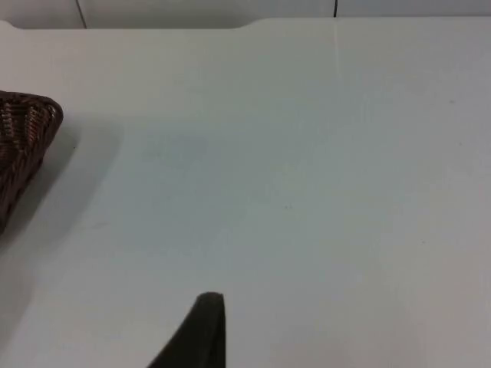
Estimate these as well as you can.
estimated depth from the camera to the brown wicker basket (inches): 20.6
